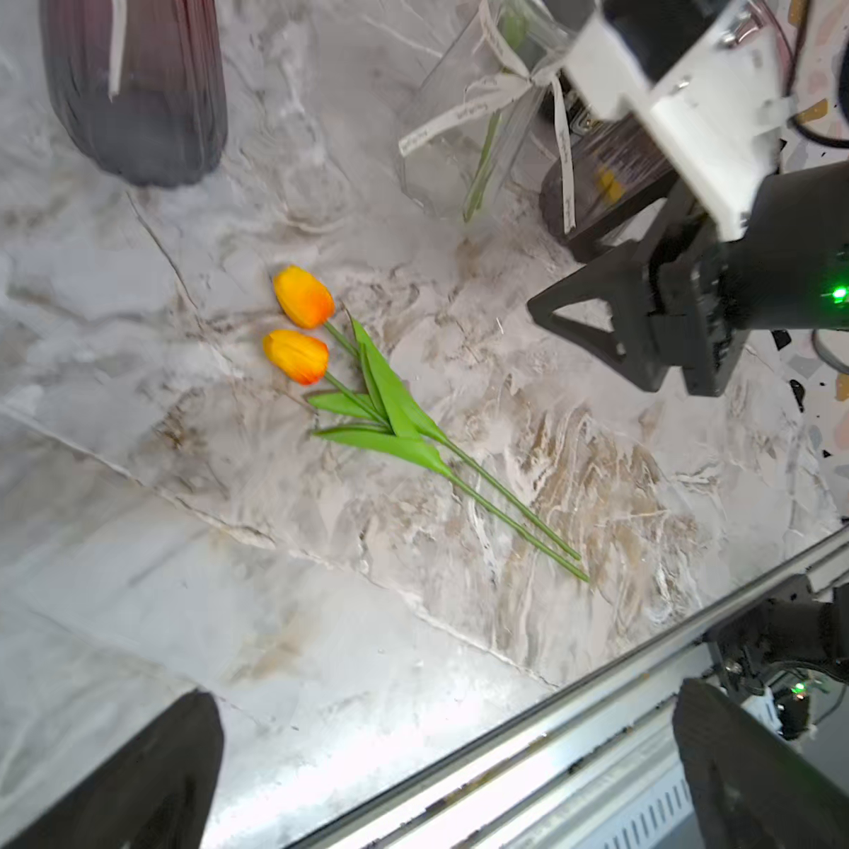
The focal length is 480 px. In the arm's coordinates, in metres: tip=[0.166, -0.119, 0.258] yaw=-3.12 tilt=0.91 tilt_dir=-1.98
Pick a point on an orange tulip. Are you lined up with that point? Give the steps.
Orange tulip: pixel (294, 351)
Going straight down, the gripper lands at: (265, 647)
Gap right in the picture ~ -0.006 m, after correcting for the viewing angle (in raw pixels, the point is right of the landing spot)
Gap up in the picture ~ 0.178 m
Picture right, in the arm's axes = (cos(yaw), sin(yaw)) = (cos(-3.12), sin(-3.12)) = (-1.000, -0.022)
Picture up, in the arm's axes = (-sin(yaw), cos(yaw)) = (0.022, -1.000)
Move = gap right * picture right + gap up * picture up = -0.006 * (-1.000, -0.022) + 0.178 * (0.022, -1.000) = (0.010, -0.178) m
New position = tip + move = (0.166, -0.119) + (0.010, -0.178) = (0.176, -0.297) m
Length of the move = sqrt(0.010**2 + (-0.178)**2) = 0.178 m
Lined up (within 0.02 m)? 0.178 >= 0.02, so no
